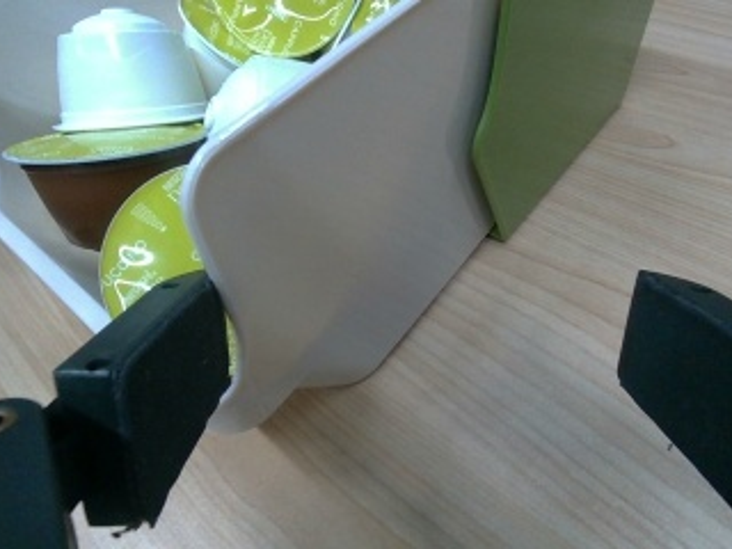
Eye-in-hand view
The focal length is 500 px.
Given the surface at (250,476) and the surface at (110,156), the farther one from the lens is the surface at (250,476).
Given the surface at (353,289) and the surface at (371,207), the farther one from the lens is the surface at (353,289).
Given the surface at (110,227) and the surface at (271,156), the farther one from the lens is the surface at (110,227).
Between the surface at (250,476) and the surface at (353,289), the distance is 7 cm.
The camera is separated from the surface at (229,165) by 7 cm.
